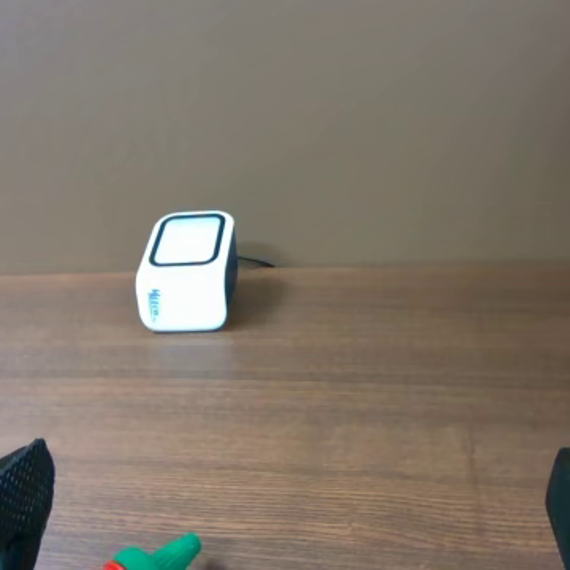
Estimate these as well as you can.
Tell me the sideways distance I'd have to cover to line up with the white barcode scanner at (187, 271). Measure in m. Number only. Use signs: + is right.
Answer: -0.113
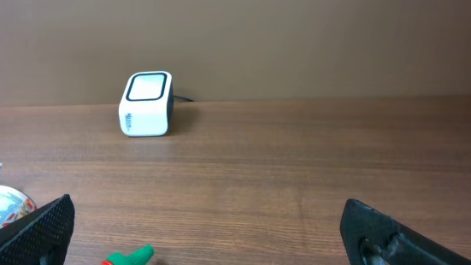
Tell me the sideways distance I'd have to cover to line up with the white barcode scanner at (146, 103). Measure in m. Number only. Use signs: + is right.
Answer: -0.113
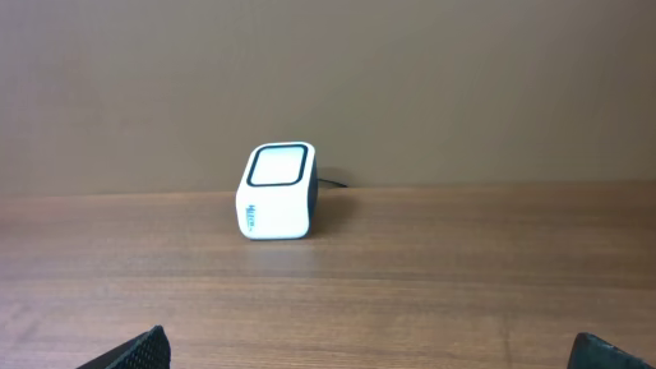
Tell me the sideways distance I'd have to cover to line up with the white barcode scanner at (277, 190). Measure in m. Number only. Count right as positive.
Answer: -0.113
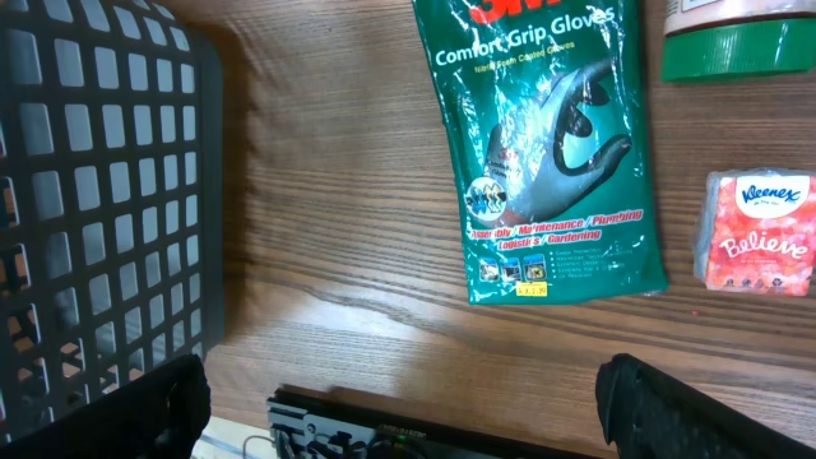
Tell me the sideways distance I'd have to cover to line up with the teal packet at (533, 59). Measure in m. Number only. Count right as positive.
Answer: 0.082
